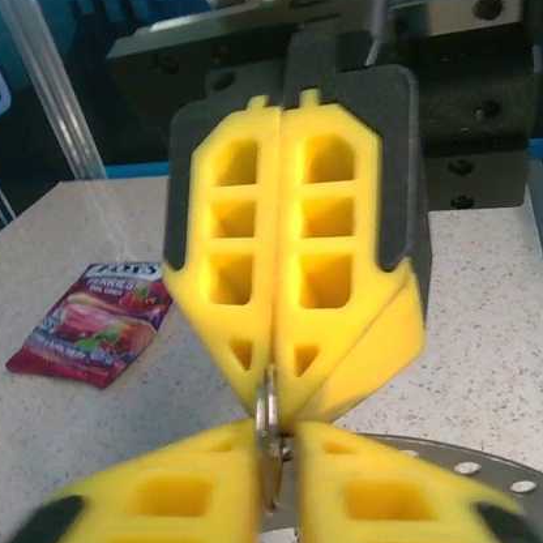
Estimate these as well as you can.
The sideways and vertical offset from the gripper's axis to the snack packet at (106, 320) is 0.160 m to the left and 0.187 m down.
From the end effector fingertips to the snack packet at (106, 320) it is 0.405 m.
